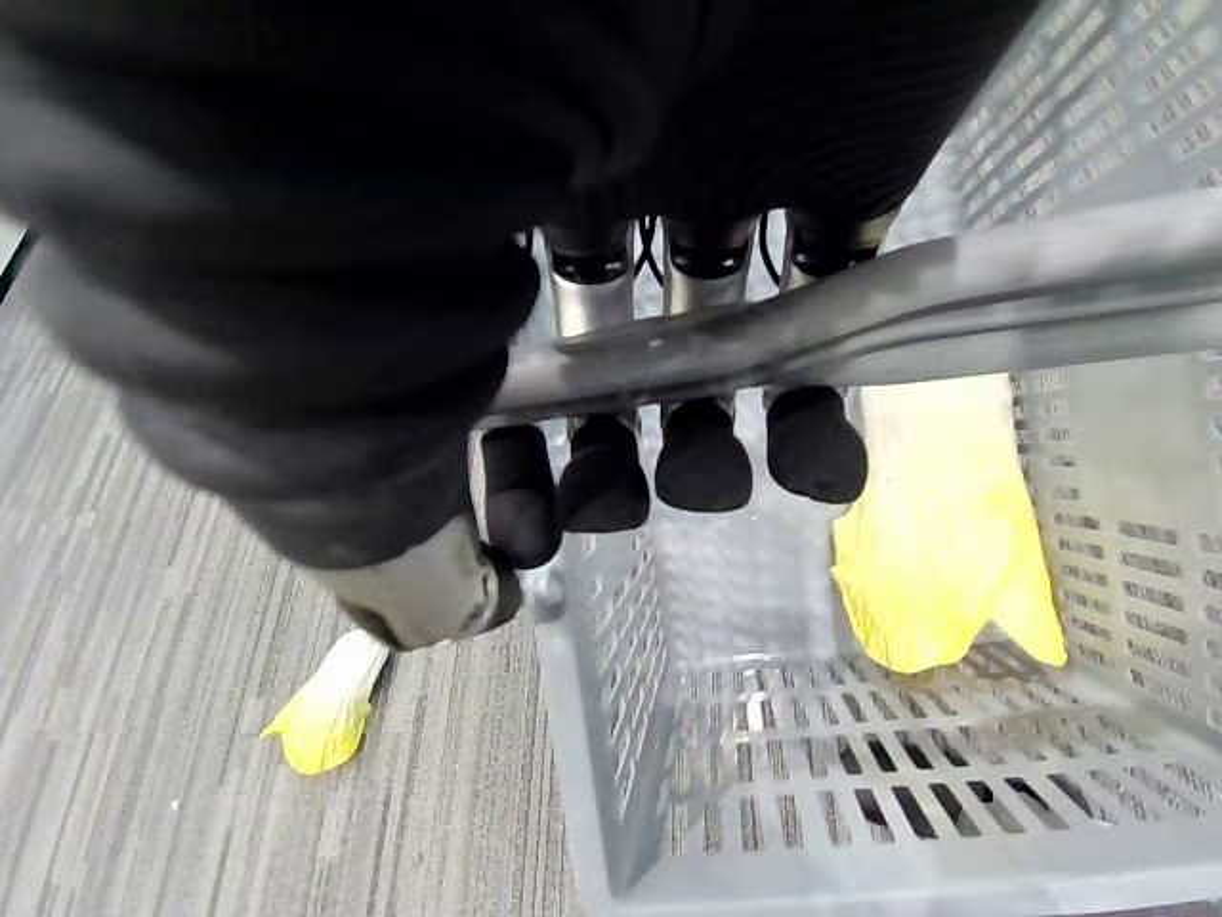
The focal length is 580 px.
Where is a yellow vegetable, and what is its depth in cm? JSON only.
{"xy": [319, 725], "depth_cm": 71.6}
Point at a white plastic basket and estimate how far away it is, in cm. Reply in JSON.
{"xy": [1075, 768], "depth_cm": 21.7}
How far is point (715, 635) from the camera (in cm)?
34.4
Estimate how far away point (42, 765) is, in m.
0.902
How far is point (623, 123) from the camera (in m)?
0.053
